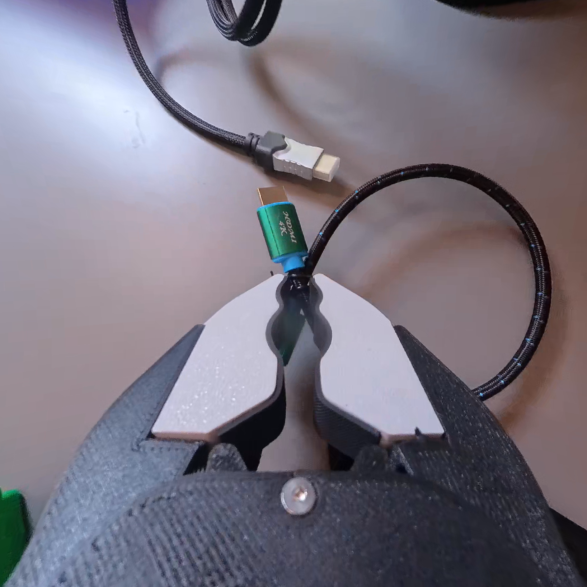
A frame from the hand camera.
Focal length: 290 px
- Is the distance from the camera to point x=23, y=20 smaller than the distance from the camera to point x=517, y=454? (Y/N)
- N.
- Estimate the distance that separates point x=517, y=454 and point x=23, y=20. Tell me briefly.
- The estimated distance from point x=23, y=20 to point x=517, y=454 is 368 millimetres.
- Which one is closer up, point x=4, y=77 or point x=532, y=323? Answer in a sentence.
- Of point x=4, y=77 and point x=532, y=323, the shallower in depth is point x=532, y=323.
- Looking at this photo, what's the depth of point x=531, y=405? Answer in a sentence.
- The distance between the camera and point x=531, y=405 comes out to 153 millimetres.
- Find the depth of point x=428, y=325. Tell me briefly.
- Point x=428, y=325 has a depth from the camera of 164 millimetres.
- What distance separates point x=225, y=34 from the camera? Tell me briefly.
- Point x=225, y=34 is at a depth of 174 millimetres.
